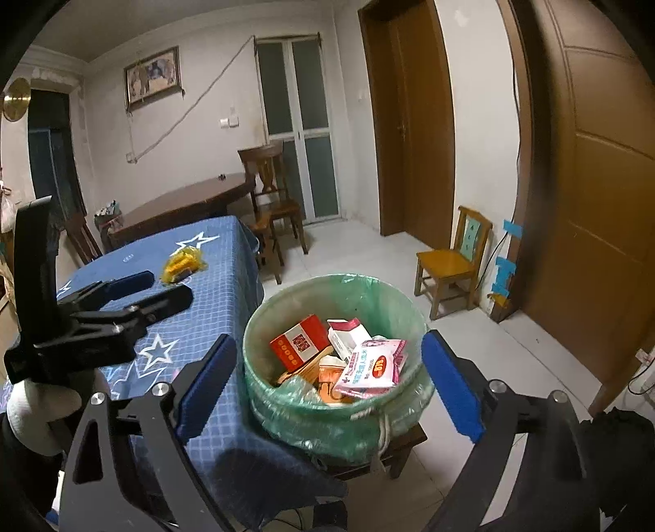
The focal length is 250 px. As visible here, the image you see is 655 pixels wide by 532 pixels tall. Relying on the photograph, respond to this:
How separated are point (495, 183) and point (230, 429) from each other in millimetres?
1255

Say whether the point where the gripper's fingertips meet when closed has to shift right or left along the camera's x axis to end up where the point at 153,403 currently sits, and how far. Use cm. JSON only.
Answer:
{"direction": "left", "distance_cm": 6.0}

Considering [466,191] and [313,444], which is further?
[466,191]

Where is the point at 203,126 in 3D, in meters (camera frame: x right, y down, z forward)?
(-1.161, -1.305, 1.785)

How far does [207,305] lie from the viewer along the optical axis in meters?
0.365

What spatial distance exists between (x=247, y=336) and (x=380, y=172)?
6.279 feet

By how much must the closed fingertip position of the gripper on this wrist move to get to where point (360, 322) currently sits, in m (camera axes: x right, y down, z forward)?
(0.044, 0.047, 0.273)

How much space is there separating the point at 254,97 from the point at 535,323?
2.730 m

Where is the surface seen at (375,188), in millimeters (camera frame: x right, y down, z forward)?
(381, -718, 2103)

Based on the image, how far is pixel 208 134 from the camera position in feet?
6.008

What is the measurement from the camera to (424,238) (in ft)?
6.443

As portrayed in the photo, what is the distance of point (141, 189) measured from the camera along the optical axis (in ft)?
5.944

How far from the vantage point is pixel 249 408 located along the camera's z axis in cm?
23.9

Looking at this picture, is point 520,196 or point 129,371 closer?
point 129,371

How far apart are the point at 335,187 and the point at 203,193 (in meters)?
1.530

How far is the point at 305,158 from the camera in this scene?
2304 mm

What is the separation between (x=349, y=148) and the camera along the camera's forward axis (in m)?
2.313

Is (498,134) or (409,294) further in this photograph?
(409,294)

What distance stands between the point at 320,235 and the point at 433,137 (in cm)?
136.5

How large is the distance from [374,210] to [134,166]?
94.02 inches

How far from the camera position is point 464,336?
1.086m

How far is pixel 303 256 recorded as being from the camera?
2.043 metres

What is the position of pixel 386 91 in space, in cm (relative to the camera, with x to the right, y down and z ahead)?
(43.3, -142.0, 159.2)

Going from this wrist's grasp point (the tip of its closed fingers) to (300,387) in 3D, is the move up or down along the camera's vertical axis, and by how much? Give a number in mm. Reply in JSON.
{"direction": "down", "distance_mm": 77}

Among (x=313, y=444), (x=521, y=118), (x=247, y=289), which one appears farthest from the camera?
(x=521, y=118)

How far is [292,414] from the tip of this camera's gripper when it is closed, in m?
0.145

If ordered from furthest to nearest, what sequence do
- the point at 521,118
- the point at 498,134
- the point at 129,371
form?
the point at 498,134, the point at 521,118, the point at 129,371
